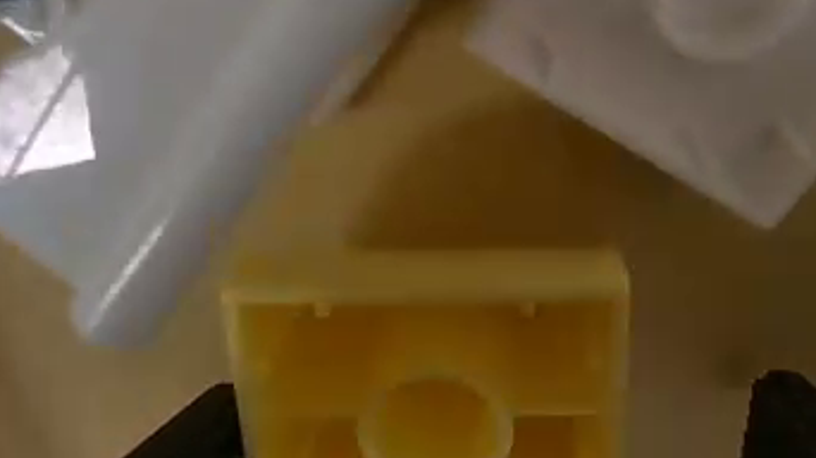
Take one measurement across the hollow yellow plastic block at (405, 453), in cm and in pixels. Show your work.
True size ≈ 3.2 cm
Opposite edges: (249, 453), (619, 453)
Size in the image = 619 - 249 = 370 px
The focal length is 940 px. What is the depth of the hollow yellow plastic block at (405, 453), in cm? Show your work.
Distance from the camera = focal length · true size / size in the image = 940 · 3.2 / 370 = 8.1 cm
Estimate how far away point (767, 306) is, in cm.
10.2
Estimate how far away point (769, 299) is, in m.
0.102
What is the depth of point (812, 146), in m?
0.081
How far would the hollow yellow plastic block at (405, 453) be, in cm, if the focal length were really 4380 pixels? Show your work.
Distance from the camera = focal length · true size / size in the image = 4380 · 3.2 / 370 = 37.9 cm
